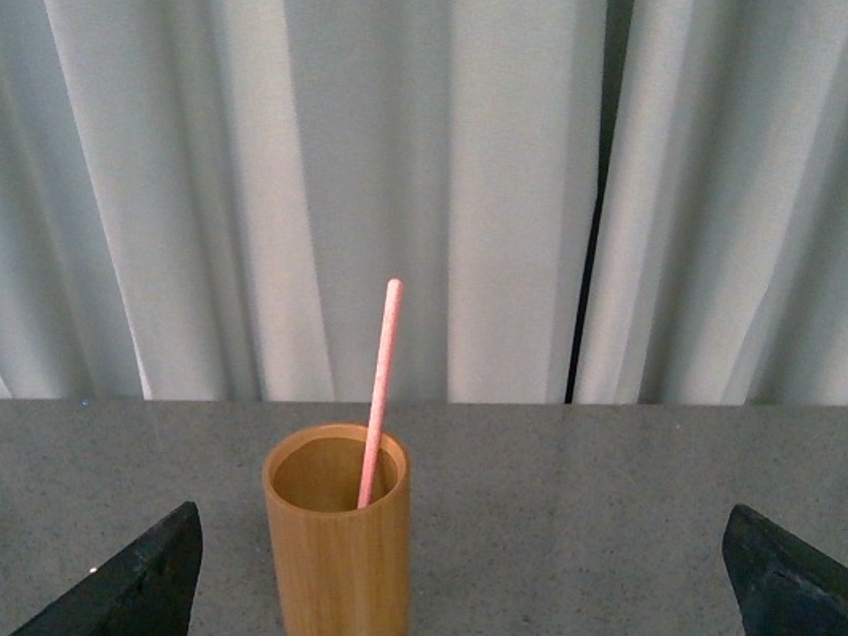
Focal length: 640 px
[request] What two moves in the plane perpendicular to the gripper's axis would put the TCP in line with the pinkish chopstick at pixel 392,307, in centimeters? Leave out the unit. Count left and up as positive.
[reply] (1.3, -7.6)
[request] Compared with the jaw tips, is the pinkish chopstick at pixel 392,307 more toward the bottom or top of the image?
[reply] top
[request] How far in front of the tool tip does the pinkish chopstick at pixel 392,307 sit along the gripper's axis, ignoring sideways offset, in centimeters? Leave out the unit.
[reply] 25.6
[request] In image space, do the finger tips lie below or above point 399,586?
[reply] above
